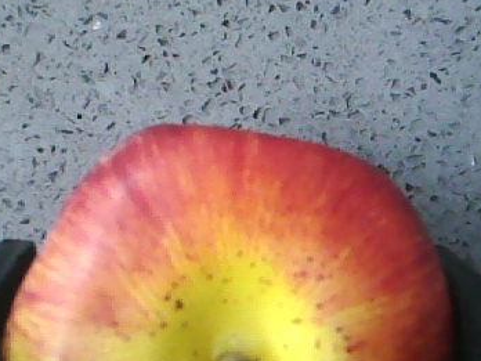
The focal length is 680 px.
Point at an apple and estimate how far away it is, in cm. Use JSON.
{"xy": [232, 309], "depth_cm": 8.9}
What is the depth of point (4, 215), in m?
0.157
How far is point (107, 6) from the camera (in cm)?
16.9
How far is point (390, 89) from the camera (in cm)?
16.3
